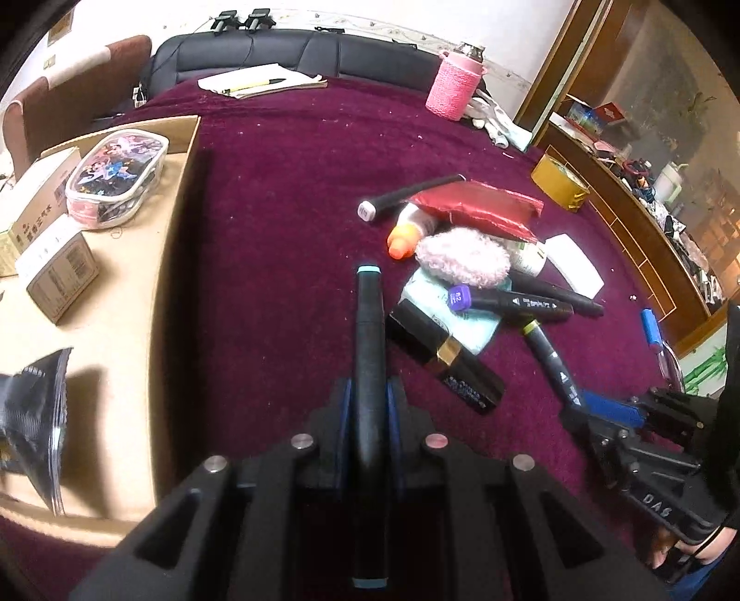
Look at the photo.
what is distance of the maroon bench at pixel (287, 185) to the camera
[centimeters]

20.4

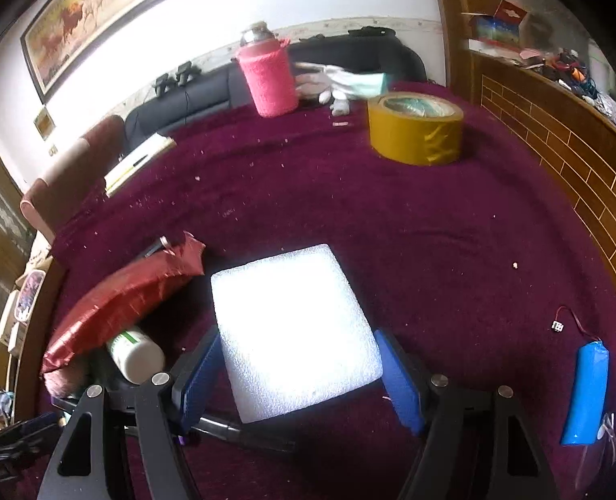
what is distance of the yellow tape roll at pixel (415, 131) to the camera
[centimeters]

20.0

